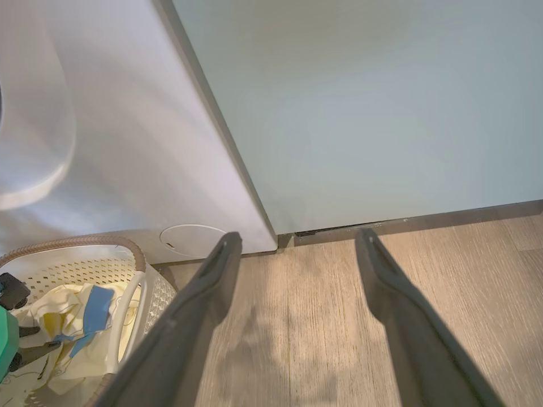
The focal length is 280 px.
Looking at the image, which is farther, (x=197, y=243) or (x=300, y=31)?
(x=197, y=243)

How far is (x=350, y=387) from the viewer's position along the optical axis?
1.155 ft

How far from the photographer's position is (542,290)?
35.0 centimetres

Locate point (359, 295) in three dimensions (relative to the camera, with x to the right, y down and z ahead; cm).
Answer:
(13.6, 14.2, 41.2)

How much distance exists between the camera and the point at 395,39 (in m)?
0.18

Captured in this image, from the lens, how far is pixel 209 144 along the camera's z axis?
0.27 meters

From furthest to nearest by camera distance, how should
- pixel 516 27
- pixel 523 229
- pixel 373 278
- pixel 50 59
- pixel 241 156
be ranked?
pixel 523 229 > pixel 241 156 > pixel 50 59 > pixel 516 27 > pixel 373 278

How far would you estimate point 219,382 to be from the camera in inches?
15.64

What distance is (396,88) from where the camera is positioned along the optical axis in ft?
0.70

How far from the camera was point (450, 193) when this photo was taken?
32.7cm

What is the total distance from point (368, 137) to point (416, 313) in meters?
0.22

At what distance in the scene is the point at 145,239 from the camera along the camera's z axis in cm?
42.2

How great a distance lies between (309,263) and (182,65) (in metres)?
0.35

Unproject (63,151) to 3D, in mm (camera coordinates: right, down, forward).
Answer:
(-210, -52, 294)

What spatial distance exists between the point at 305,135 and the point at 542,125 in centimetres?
23.6

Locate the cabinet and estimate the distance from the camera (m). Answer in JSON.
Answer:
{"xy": [390, 113], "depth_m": 0.232}

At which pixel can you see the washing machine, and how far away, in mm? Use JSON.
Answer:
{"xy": [107, 141], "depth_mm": 265}

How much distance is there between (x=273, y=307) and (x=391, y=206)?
0.24 meters
